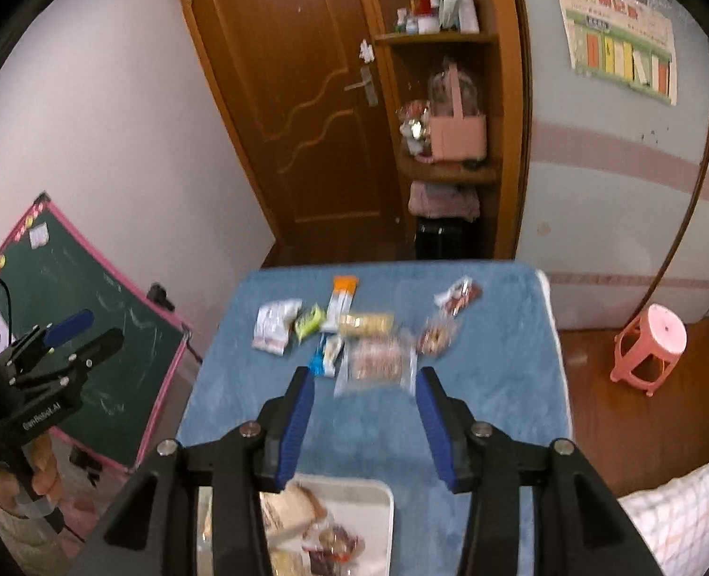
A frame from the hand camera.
Is an orange-topped white stick pack visible? Return a boolean. true
Where in the image can you see the blue-ended wrapper? column 324, row 356
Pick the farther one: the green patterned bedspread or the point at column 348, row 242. can't see any green patterned bedspread
Where in the image can you see a small lime-green packet? column 309, row 321
Tell me whether the pink-framed green chalkboard is closer to the camera than the point at column 519, row 254. Return a boolean. true
